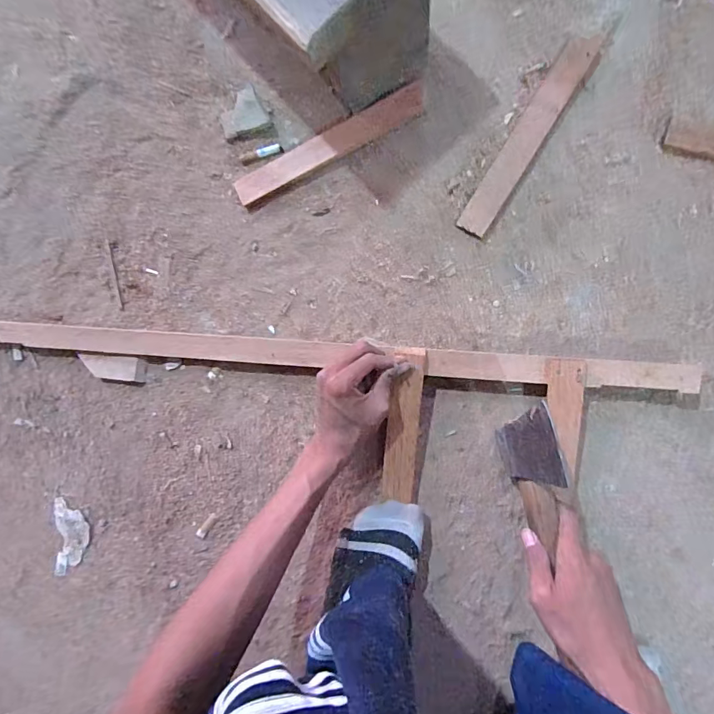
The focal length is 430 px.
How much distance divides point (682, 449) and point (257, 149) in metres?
0.613

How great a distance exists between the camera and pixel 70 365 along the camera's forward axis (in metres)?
0.573

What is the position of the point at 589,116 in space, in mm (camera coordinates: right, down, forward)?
(268, -277, 491)

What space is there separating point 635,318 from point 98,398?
66.6 cm

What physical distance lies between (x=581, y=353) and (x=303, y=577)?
1.385ft

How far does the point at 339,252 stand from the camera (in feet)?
1.749

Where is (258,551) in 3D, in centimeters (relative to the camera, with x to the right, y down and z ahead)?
(-9.0, 17.7, 39.8)

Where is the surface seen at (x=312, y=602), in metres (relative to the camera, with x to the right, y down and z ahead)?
(-0.053, 0.296, 0.529)

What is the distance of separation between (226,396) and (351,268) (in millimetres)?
223

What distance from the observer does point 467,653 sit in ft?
1.635

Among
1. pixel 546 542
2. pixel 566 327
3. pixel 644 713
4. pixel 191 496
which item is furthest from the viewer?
pixel 191 496

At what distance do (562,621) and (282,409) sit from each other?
0.356m

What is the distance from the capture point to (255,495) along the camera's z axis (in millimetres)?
542

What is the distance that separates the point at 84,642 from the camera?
1.859ft

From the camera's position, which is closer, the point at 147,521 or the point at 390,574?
the point at 390,574

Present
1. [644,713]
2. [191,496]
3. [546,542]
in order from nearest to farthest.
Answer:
[644,713]
[546,542]
[191,496]

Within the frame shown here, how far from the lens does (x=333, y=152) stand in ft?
1.724

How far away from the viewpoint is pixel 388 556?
18.62 inches

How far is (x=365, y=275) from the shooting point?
0.526 metres

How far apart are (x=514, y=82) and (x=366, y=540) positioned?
55.5cm

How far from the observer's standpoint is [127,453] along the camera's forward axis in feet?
1.854

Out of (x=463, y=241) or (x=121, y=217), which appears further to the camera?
(x=121, y=217)

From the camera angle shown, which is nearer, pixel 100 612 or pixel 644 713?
pixel 644 713
